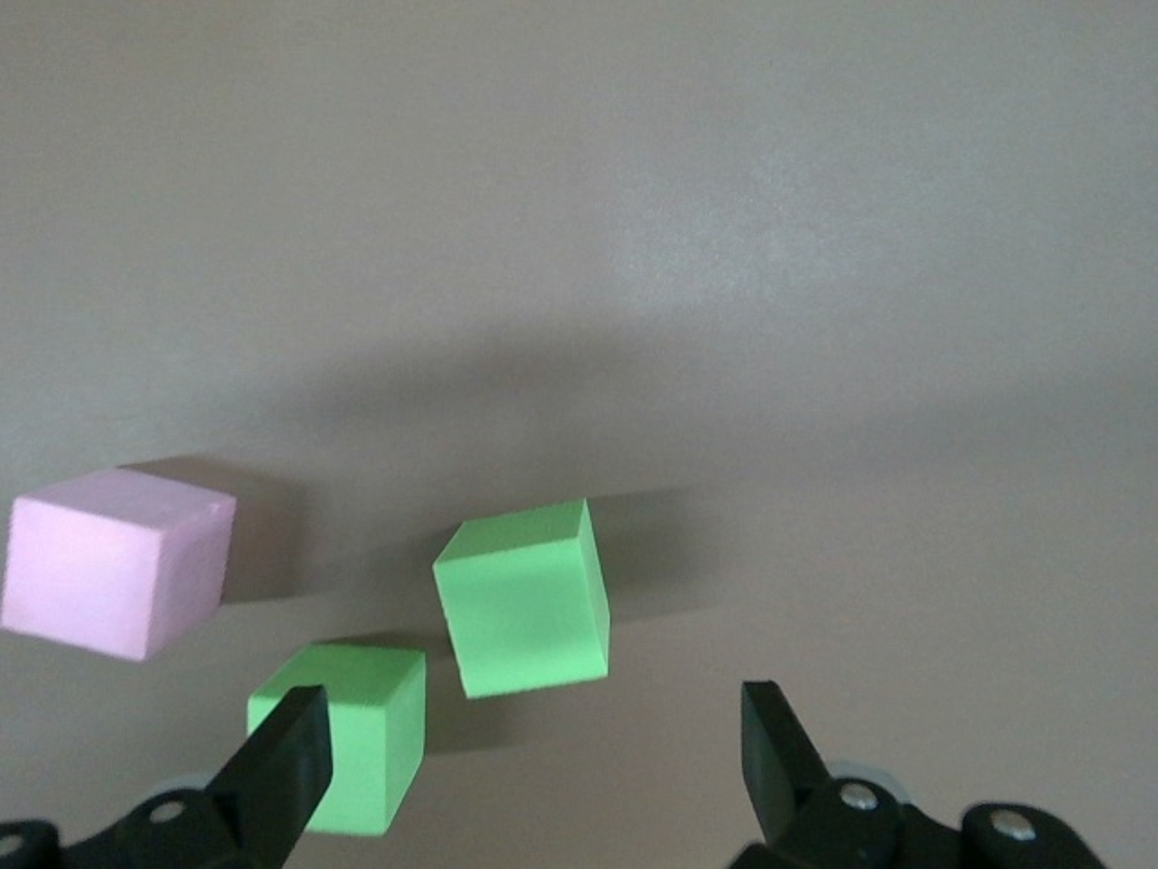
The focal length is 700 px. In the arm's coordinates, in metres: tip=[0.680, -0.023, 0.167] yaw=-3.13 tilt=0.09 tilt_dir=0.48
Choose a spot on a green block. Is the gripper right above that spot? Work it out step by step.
Green block: pixel (375, 687)
Spot straight below the gripper: (575, 544)
Error right in the image ~ -0.092 m
Error up in the image ~ -0.072 m
Image right, in the arm's axes = (cos(yaw), sin(yaw)) = (cos(-3.13), sin(-3.13)) = (-1.000, -0.012)
Image up, in the arm's axes = (-sin(yaw), cos(yaw)) = (0.012, -1.000)
Move = error right * image right + error up * image up = -0.092 * (-1.000, -0.012) + (-0.072) * (0.012, -1.000) = (0.091, 0.073) m
Target = tip + move = (0.680, -0.023) + (0.091, 0.073) = (0.771, 0.050) m
Distance to move = sqrt(0.091**2 + 0.073**2) = 0.117 m
Lined up (within 0.02 m)? 0.117 >= 0.02, so no
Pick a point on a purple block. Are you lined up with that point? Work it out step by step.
Purple block: pixel (118, 551)
Spot straight below the gripper: (575, 544)
Error right in the image ~ -0.187 m
Error up in the image ~ -0.003 m
Image right, in the arm's axes = (cos(yaw), sin(yaw)) = (cos(-3.13), sin(-3.13)) = (-1.000, -0.012)
Image up, in the arm's axes = (-sin(yaw), cos(yaw)) = (0.012, -1.000)
Move = error right * image right + error up * image up = -0.187 * (-1.000, -0.012) + (-0.003) * (0.012, -1.000) = (0.187, 0.005) m
Target = tip + move = (0.680, -0.023) + (0.187, 0.005) = (0.867, -0.018) m
Distance to move = sqrt(0.187**2 + 0.005**2) = 0.187 m
Lined up (within 0.02 m)? 0.187 >= 0.02, so no
